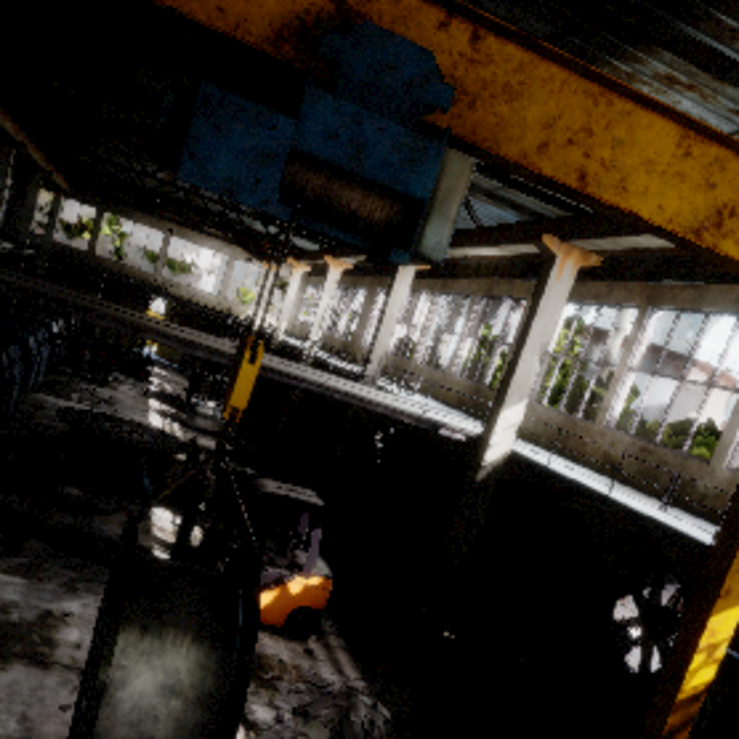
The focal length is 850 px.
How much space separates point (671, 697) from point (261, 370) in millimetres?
10562

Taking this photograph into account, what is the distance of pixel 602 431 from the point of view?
1824 centimetres

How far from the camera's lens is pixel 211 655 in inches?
204

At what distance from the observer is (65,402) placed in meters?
29.4

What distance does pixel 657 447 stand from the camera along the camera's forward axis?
16207 millimetres

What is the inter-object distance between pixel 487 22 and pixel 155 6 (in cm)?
199

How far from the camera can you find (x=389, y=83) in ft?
18.4

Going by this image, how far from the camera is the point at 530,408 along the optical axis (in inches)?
856

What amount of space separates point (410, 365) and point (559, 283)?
52.8 ft

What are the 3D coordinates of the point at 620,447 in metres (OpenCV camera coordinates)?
(5.10, 1.68, 17.36)

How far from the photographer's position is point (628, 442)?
56.3 feet

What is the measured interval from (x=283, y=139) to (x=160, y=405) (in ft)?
105

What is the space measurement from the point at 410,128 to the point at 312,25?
85 centimetres

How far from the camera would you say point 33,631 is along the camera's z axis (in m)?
11.0

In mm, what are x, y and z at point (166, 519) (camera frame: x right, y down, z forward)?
(-4555, 3413, 18724)

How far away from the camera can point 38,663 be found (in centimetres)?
1013

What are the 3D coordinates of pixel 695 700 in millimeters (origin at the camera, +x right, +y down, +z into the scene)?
(3183, 3217, 7820)
